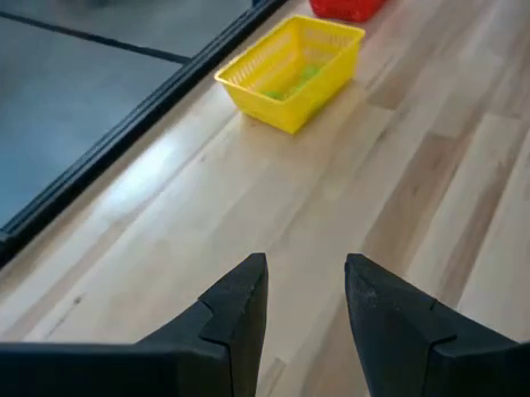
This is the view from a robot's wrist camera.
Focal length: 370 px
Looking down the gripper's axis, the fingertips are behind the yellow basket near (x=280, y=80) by 423 mm.
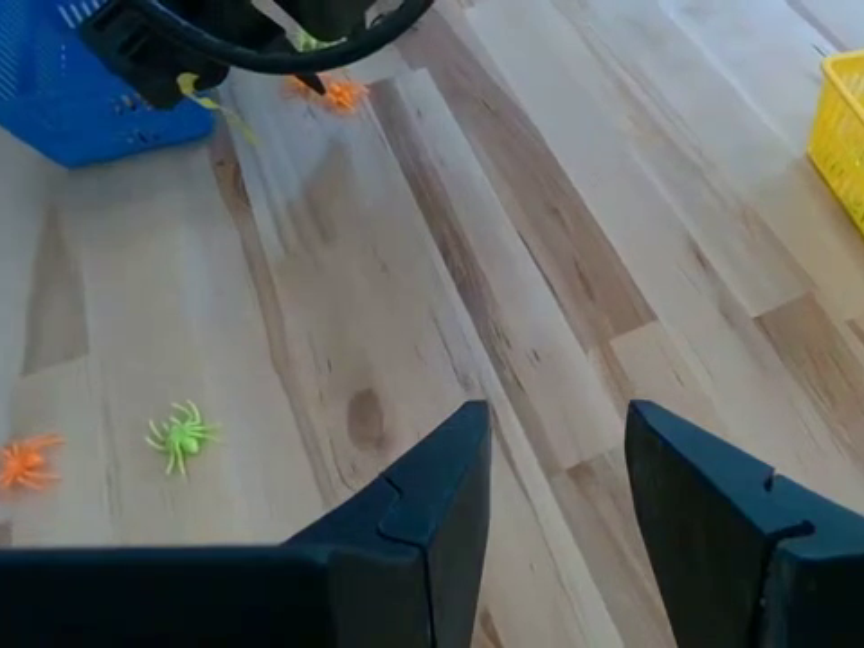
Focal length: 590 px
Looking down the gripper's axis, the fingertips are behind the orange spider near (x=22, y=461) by 127 mm.
